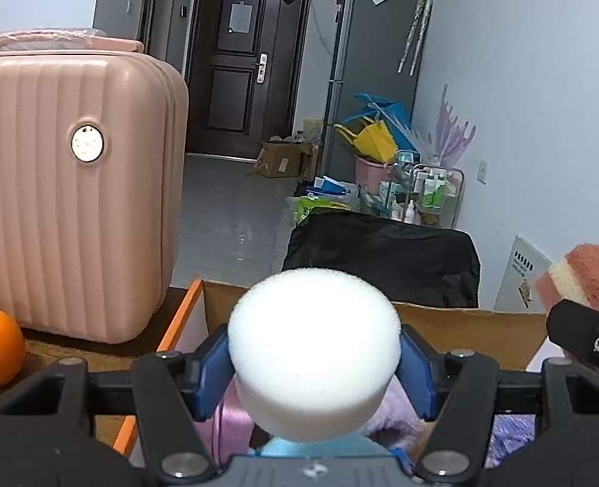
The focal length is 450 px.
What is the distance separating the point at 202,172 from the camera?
13.075ft

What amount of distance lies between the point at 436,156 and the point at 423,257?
116.7 centimetres

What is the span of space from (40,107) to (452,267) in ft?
3.360

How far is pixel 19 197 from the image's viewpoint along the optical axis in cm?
28.6

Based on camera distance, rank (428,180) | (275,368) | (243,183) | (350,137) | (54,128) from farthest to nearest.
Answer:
(243,183)
(350,137)
(428,180)
(54,128)
(275,368)

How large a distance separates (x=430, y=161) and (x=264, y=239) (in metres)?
1.147

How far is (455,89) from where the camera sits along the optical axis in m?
2.042

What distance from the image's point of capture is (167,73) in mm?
330

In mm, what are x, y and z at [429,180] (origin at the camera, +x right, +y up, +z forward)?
(531, 257, 1760)

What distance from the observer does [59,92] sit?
0.261 metres

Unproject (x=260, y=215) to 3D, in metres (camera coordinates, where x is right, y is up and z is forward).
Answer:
(-0.275, 0.198, 3.157)

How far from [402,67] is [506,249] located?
5.503ft

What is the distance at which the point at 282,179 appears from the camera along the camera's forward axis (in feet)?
13.243

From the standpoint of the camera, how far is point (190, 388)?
0.338ft

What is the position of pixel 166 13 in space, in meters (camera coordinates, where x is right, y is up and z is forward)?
(-1.171, 1.976, 3.391)

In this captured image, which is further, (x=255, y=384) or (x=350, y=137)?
(x=350, y=137)

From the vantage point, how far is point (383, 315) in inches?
5.42

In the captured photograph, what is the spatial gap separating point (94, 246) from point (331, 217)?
86.9 centimetres

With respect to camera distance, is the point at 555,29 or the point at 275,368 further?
the point at 555,29

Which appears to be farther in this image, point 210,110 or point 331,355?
point 210,110

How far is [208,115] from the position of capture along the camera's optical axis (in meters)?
4.436

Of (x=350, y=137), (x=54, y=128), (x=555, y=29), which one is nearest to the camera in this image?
(x=54, y=128)

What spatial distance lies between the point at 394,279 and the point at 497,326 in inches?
30.53
